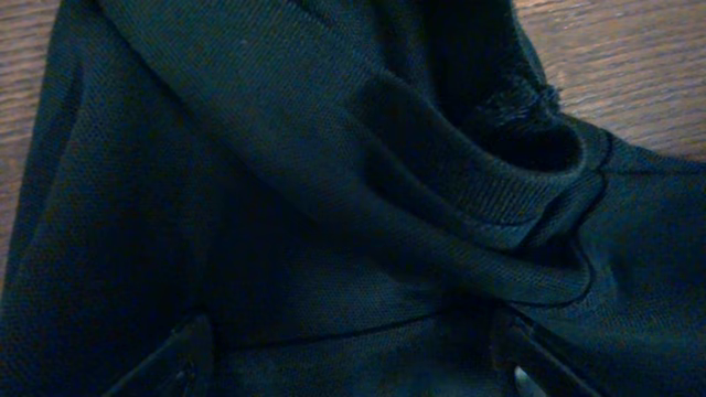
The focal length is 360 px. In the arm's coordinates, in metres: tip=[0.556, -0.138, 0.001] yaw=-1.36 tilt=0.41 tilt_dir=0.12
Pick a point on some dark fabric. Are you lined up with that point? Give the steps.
Dark fabric: at (317, 174)
Where the gripper would land: (350, 322)
Gap right in the image ≈ -0.009 m
Gap up in the image ≈ 0.041 m
Image right, in the arm's axes = (cos(yaw), sin(yaw)) = (cos(-1.36), sin(-1.36)) = (0.209, -0.978)
Image up, in the arm's axes = (-sin(yaw), cos(yaw)) = (0.978, 0.209)
Move = gap right × image right + gap up × image up = -0.009 × (0.209, -0.978) + 0.041 × (0.978, 0.209) = (0.038, 0.017) m
New position = tip + move = (0.556, -0.138) + (0.038, 0.017) = (0.594, -0.121) m
Length of the move = √(0.038² + 0.017²) = 0.042 m
Lined up (within 0.02 m)? 0.042 ≥ 0.02, so no
